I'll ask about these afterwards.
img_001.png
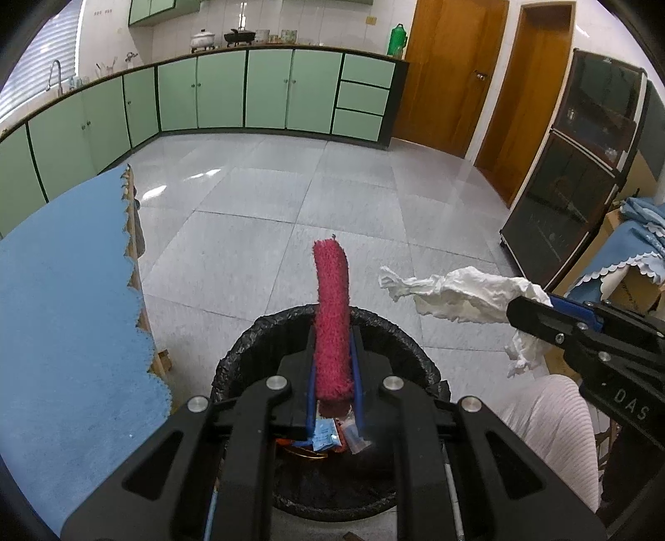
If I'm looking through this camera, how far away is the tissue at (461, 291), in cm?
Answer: Approximately 14.4 cm.
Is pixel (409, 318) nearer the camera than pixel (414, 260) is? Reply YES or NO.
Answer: YES.
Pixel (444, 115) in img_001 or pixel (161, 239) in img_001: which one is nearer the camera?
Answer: Pixel (161, 239) in img_001.
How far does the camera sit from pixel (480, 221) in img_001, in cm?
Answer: Approximately 136.5 cm.
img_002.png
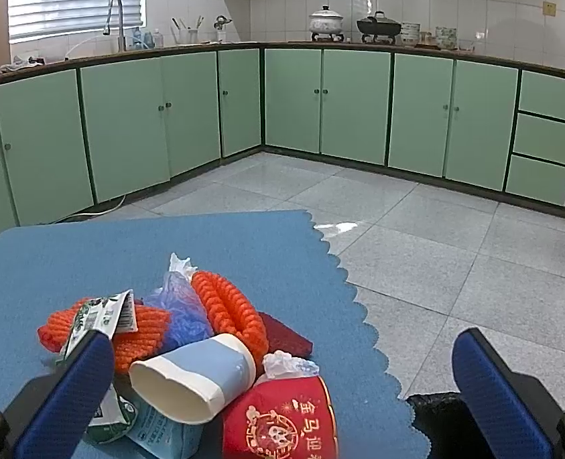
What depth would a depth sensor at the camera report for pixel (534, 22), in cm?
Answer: Approximately 201.6 cm.
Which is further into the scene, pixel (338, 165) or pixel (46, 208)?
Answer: Pixel (338, 165).
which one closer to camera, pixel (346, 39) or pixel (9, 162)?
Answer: Pixel (9, 162).
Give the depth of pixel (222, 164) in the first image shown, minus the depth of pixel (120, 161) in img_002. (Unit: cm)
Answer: -58.2 cm.
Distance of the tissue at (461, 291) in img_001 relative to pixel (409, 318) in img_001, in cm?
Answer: Approximately 69.6 cm.
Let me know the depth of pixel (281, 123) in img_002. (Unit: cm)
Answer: Approximately 277.7 cm.
